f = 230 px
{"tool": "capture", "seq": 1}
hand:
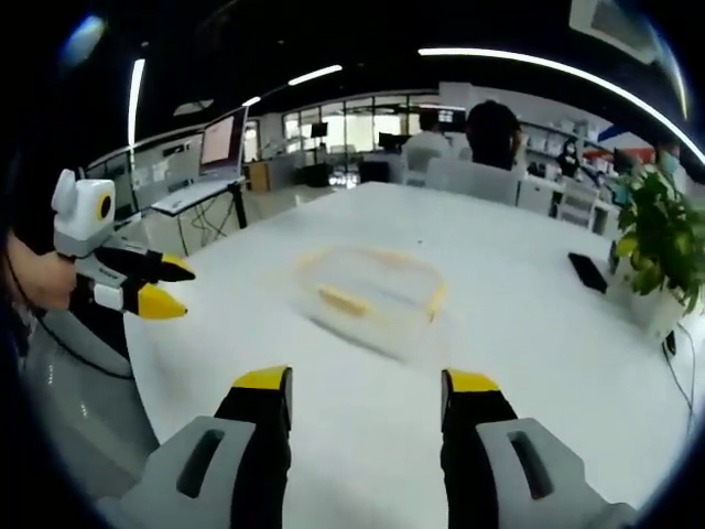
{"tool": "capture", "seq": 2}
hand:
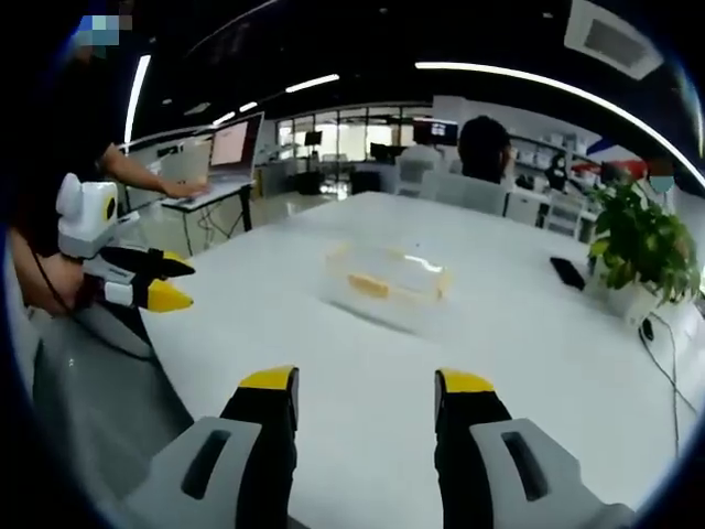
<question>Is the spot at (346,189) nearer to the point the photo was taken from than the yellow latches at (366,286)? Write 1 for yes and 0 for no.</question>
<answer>0</answer>
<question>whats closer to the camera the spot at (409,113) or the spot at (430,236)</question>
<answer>That's the spot at (430,236).</answer>
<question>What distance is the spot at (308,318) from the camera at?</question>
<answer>Approximately 33.9 cm.</answer>
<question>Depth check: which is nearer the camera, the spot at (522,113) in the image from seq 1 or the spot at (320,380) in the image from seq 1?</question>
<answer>I'd say the spot at (320,380) in the image from seq 1.</answer>
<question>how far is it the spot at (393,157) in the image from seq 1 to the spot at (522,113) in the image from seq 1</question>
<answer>Around 331.8 cm, point to point.</answer>
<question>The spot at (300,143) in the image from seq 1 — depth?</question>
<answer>I'd say 501.0 cm.</answer>
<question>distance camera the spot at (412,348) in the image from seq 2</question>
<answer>It's 28.9 cm away.</answer>
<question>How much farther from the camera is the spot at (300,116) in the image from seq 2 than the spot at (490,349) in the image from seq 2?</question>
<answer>The spot at (300,116) in the image from seq 2 is 493.4 cm farther back.</answer>
